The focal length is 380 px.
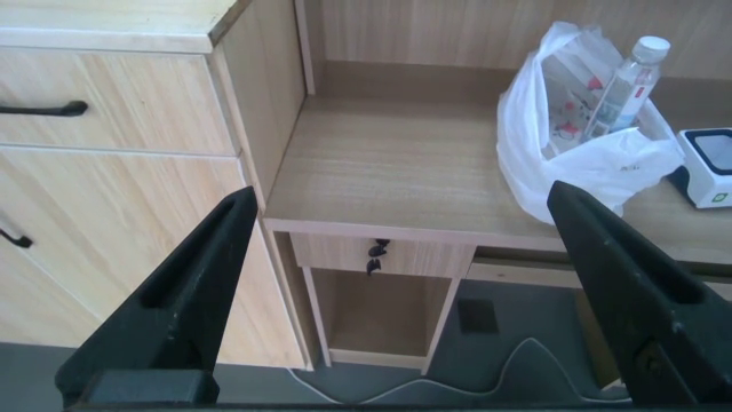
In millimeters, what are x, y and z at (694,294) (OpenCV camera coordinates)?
(70, 17, 81)

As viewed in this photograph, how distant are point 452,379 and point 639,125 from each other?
751 mm

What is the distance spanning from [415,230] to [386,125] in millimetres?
219

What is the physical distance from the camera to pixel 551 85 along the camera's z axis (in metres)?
0.623

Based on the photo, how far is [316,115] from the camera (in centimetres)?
65.5

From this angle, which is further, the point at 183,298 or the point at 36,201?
the point at 36,201

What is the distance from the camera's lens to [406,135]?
625 mm

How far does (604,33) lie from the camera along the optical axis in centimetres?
68.4

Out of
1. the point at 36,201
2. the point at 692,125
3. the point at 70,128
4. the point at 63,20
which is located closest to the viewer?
the point at 63,20

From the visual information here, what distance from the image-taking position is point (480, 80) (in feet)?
2.393

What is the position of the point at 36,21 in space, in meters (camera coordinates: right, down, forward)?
(-0.309, -0.180, 0.354)

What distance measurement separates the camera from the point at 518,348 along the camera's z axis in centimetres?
105.5

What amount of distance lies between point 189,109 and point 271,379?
81.7 centimetres

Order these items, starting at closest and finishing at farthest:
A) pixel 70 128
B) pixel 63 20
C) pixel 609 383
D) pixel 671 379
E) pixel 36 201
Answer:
pixel 671 379
pixel 63 20
pixel 70 128
pixel 36 201
pixel 609 383

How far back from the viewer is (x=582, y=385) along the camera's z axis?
0.998 meters

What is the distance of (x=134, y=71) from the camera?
0.362 m

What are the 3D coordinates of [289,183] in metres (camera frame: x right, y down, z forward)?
(-0.111, -0.043, 0.553)

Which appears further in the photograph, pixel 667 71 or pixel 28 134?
pixel 667 71

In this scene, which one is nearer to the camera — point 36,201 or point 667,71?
point 36,201

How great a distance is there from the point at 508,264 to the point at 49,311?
3.017ft

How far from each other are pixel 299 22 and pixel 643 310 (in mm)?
634

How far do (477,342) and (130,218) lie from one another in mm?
910

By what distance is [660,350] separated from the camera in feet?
0.256
